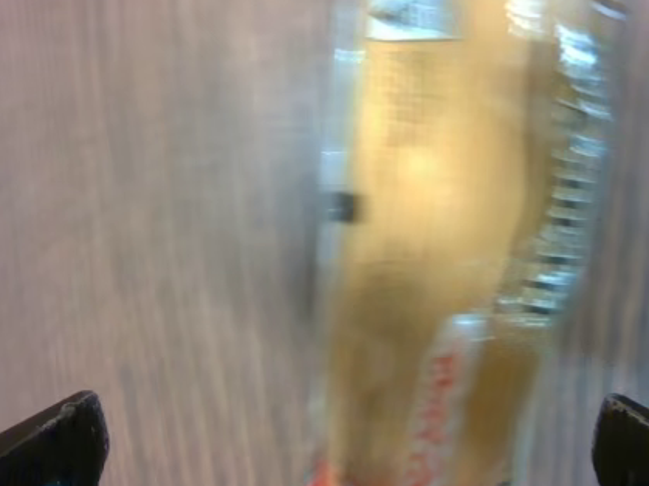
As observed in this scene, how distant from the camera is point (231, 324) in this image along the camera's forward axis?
193 mm

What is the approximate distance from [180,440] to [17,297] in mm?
95

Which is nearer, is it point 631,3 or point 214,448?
point 631,3

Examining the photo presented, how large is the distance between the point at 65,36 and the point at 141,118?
0.04 metres

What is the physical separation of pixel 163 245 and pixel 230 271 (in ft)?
0.10

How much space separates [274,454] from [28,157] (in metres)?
0.16

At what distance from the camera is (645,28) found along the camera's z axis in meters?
0.14

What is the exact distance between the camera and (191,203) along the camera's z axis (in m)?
0.19

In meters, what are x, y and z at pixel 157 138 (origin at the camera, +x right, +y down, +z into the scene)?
(-0.062, -0.039, 0.189)

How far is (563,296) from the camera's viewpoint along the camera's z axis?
152 millimetres

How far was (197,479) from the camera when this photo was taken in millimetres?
211

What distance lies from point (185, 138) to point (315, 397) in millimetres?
107

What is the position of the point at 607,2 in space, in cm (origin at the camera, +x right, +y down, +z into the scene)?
(8.1, -6.8, 13.7)

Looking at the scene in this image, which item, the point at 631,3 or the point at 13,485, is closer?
the point at 13,485

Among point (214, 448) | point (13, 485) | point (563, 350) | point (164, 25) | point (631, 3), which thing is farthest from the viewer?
point (214, 448)

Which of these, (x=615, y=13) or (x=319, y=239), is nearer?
(x=615, y=13)

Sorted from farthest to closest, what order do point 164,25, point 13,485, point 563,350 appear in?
point 164,25, point 563,350, point 13,485

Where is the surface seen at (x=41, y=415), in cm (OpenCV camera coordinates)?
(-4.6, 2.8, 8.3)

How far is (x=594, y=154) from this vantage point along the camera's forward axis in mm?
144

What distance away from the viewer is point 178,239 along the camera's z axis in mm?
194

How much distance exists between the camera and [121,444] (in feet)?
0.72

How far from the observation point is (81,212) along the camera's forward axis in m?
0.21

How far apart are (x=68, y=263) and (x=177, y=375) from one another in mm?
65
